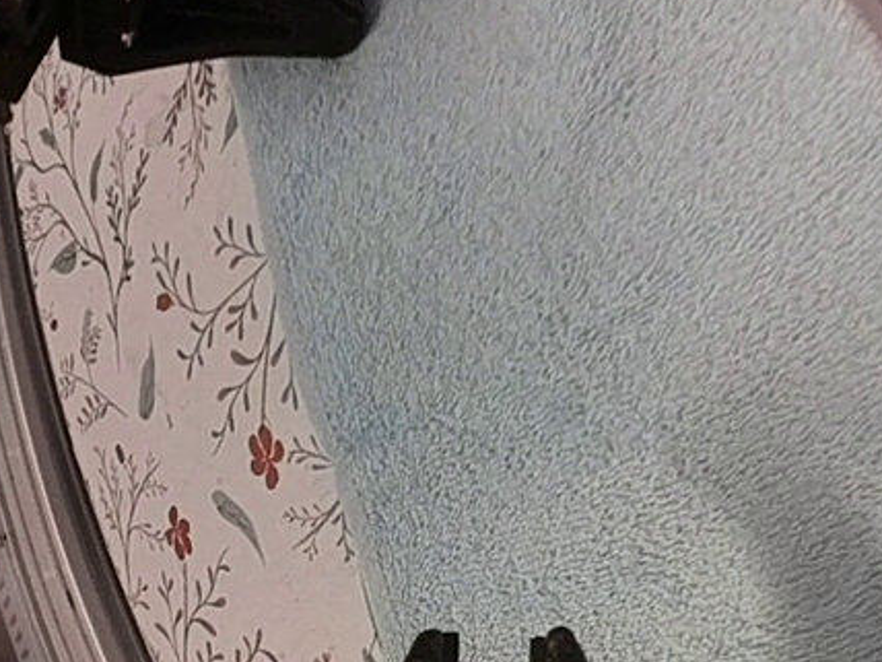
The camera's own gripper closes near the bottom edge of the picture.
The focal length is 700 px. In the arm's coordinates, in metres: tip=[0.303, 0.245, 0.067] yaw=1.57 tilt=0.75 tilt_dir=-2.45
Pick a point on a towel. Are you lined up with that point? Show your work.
Towel: at (674, 372)
Where the gripper would land if lowered straight down: (620, 565)
Offset right in the picture ≈ 0.013 m
Offset up in the picture ≈ 0.040 m
Picture right, in the arm's axes = (cos(yaw), sin(yaw)) = (cos(1.57), sin(1.57)) = (0.001, 1.000)
Picture up, in the arm's axes = (-sin(yaw), cos(yaw)) = (-1.000, 0.001)
Move = offset right × picture right + offset up × picture up = 0.013 × (0.001, 1.000) + 0.040 × (-1.000, 0.001) = (-0.040, 0.013) m
Target = tip + move = (0.303, 0.245) + (-0.040, 0.013) = (0.263, 0.258) m
Length of the move = √((-0.040)² + 0.013²) = 0.042 m
Lined up (within 0.02 m)? 0.042 ≥ 0.02, so no
